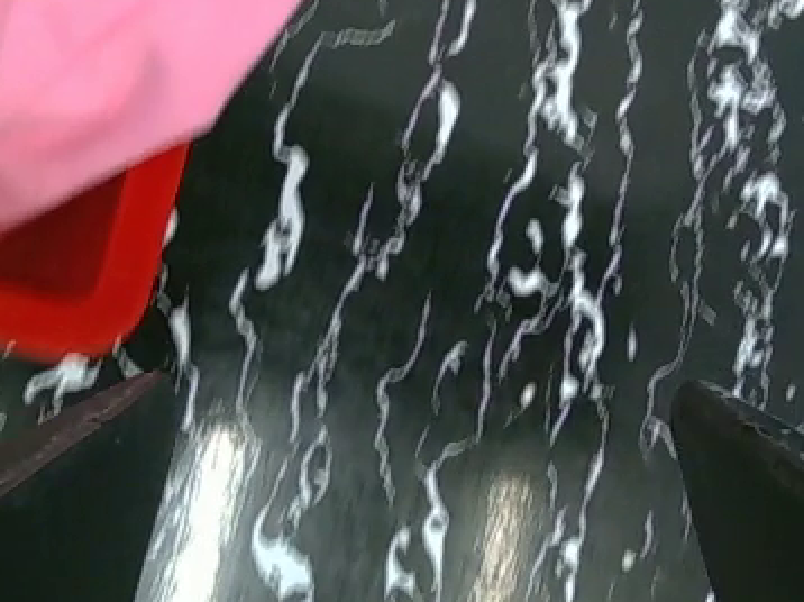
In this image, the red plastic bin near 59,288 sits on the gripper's left.
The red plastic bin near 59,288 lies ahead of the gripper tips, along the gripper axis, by 6.8 centimeters.
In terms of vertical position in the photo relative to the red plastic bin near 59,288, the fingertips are further down.
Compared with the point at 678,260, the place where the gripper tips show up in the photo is lower.
